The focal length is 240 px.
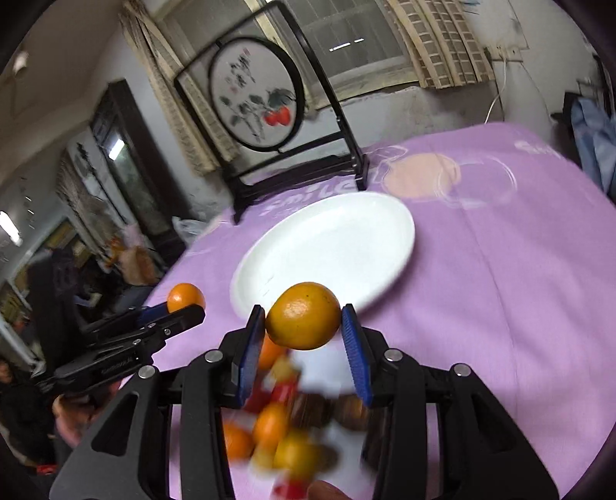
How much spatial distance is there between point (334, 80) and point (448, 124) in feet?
1.837

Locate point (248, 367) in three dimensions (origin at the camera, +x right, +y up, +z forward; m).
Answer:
(-0.021, -0.043, 0.078)

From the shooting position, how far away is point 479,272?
0.194 meters

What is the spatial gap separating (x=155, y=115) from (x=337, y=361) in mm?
1736

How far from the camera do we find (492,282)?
177 mm

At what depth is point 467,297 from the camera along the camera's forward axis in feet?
0.605

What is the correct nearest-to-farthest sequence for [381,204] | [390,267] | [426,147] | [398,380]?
[398,380] < [390,267] < [381,204] < [426,147]

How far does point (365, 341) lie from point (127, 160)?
72.81 inches

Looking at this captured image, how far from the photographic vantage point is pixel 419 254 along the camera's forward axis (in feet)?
0.843

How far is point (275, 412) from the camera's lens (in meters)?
0.157

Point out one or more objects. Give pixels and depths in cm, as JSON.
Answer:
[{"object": "plate", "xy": [327, 246], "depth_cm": 34.3}, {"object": "yellow-orange fruit", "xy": [303, 315], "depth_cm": 10.7}]

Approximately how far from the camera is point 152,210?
1469 millimetres

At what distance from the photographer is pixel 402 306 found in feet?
0.711

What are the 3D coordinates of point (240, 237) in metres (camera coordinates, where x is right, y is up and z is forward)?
(-0.141, 0.030, 0.506)

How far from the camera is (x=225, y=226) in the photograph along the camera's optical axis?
1.981 feet

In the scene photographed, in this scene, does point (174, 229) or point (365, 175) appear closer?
point (365, 175)

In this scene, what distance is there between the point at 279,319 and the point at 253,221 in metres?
0.453

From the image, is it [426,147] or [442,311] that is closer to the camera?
[442,311]
